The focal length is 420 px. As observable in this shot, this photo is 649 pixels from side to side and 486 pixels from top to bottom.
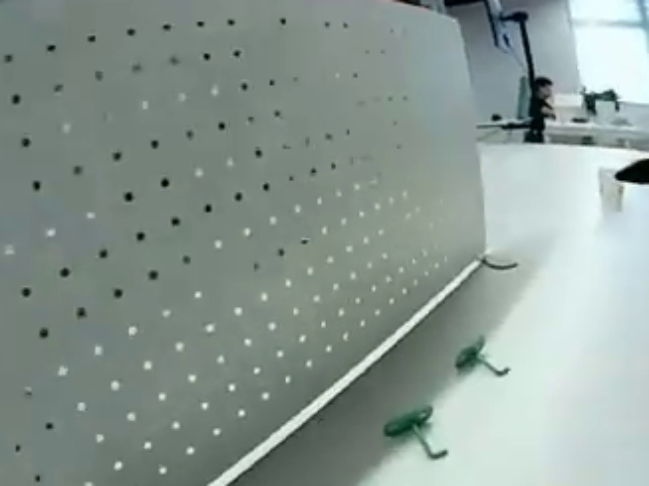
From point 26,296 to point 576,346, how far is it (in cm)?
46.9

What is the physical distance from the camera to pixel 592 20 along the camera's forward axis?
424.6 cm

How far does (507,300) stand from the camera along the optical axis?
492 mm

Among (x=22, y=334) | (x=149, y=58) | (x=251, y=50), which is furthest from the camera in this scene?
(x=251, y=50)

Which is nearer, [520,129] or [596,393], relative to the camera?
[596,393]

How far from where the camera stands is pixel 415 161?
45.7 cm

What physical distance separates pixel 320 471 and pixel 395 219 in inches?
10.16

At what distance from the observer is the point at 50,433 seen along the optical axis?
0.19 metres

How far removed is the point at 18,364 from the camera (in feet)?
0.59

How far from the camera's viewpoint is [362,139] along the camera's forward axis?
0.39m

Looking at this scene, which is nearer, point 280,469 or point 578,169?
point 280,469

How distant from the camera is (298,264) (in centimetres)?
33.7

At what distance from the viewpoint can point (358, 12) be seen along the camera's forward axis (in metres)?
0.37

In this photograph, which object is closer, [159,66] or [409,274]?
[159,66]

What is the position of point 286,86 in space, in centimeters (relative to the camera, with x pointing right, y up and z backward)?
(-2.9, 12.4, -31.4)

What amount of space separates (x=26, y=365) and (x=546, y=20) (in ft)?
20.63

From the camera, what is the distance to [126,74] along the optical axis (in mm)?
221

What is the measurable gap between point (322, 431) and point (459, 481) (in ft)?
0.42

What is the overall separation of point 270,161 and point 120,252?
0.429 feet

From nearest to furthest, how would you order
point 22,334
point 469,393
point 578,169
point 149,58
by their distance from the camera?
1. point 22,334
2. point 149,58
3. point 469,393
4. point 578,169

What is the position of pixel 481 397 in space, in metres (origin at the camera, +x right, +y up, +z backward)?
(0.140, -0.133, -0.335)

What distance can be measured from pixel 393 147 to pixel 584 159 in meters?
1.32

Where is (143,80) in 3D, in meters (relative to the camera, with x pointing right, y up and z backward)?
(-0.109, 0.104, -0.229)
